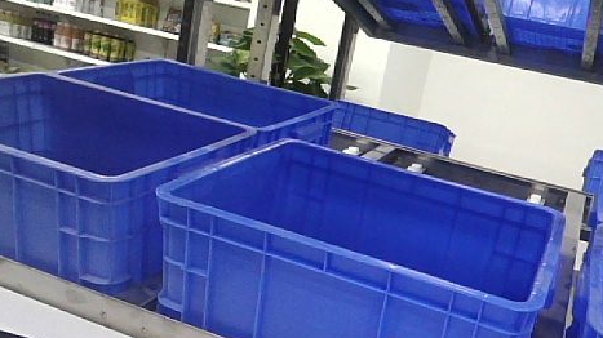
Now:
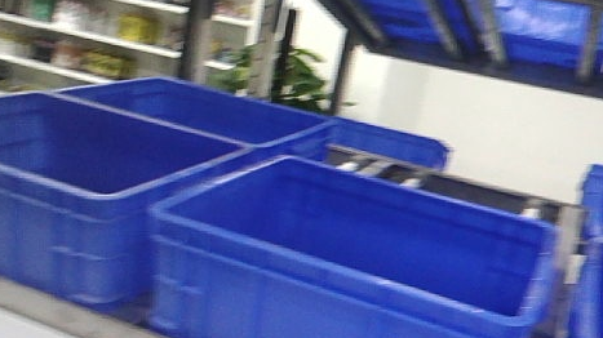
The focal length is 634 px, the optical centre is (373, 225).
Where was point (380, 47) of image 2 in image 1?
[380, 30]
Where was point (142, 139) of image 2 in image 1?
[145, 121]
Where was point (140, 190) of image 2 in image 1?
[143, 172]
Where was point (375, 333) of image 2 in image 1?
[381, 316]
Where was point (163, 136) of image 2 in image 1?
[166, 118]
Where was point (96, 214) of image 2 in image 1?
[100, 196]
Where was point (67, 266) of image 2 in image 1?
[73, 247]
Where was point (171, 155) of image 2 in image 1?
[174, 137]
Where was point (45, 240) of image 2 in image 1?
[50, 222]
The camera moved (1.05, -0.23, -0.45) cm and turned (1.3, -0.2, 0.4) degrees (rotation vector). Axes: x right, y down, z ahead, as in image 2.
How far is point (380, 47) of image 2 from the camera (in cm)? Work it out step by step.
In image 1: (380, 30)
Lens distortion: small
Corrected for the turn = (380, 30) rotated by (-1.3, 0.2, -0.4) degrees = (381, 46)
Parallax in x = 381 - 380 = 1 px, too small to triangulate
Depth ≈ 253.6 cm
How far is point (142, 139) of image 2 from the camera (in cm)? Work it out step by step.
In image 1: (145, 121)
Lens distortion: small
Corrected for the turn = (145, 121) rotated by (-1.3, 0.2, -0.4) degrees = (148, 137)
Parallax in x = 148 - 142 = 6 px, too small to triangulate
Depth ≈ 103.5 cm
